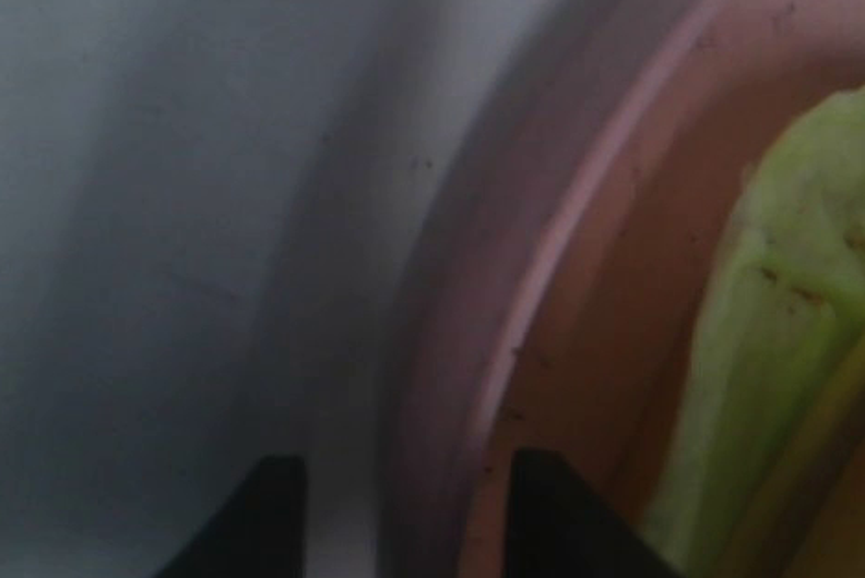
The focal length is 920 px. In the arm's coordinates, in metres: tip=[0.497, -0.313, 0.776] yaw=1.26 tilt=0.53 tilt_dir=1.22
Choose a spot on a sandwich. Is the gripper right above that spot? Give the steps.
Sandwich: pixel (814, 298)
Spot straight below the gripper: (352, 464)
Offset right in the image: about 0.066 m
Offset up in the image: about 0.020 m
Image right, in the arm's axes = (cos(yaw), sin(yaw)) = (cos(1.26), sin(1.26)) = (0.306, 0.952)
Image up, in the arm's axes = (-sin(yaw), cos(yaw)) = (-0.952, 0.306)
Move = offset right * image right + offset up * image up = 0.066 * (0.306, 0.952) + 0.020 * (-0.952, 0.306) = (0.001, 0.069) m
Target = tip + move = (0.497, -0.313) + (0.001, 0.069) = (0.498, -0.244) m
Distance to move = sqrt(0.001^2 + 0.069^2) = 0.069 m
Lined up (within 0.02 m)? 0.069 >= 0.02, so no
